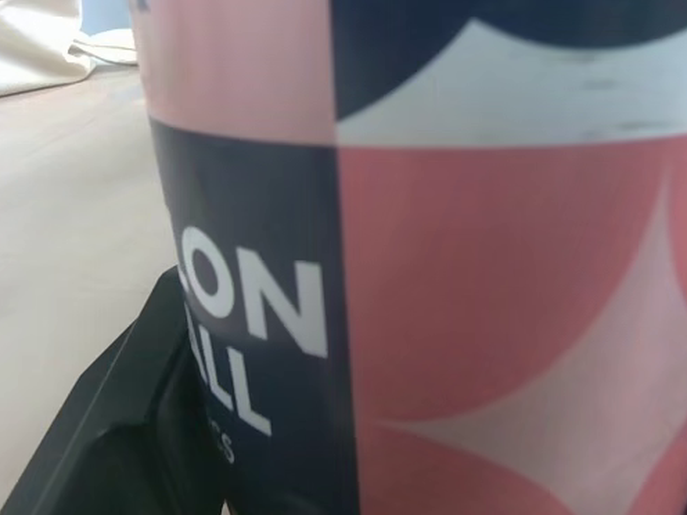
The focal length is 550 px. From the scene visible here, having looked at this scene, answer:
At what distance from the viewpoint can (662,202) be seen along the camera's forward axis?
0.146 feet

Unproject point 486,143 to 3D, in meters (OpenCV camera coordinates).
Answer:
(0.011, -0.009, 0.042)

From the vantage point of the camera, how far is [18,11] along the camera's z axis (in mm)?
483

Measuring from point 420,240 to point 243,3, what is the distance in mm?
24

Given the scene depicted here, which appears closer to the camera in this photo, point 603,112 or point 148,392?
point 603,112

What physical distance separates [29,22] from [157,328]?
54.1cm

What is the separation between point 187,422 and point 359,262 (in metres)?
0.032

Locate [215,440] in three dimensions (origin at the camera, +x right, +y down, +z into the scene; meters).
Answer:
(-0.015, 0.022, 0.067)

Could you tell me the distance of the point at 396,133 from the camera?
0.043 meters

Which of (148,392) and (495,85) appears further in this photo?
(148,392)

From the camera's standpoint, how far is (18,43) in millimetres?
496

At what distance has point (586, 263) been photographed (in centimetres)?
4.6

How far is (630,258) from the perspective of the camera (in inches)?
1.81

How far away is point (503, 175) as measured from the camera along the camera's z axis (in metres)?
0.043

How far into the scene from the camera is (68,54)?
0.538 m

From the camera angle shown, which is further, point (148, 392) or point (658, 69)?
point (148, 392)

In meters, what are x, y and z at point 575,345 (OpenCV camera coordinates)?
(0.021, 0.008, 0.049)

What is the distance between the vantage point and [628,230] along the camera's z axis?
45mm
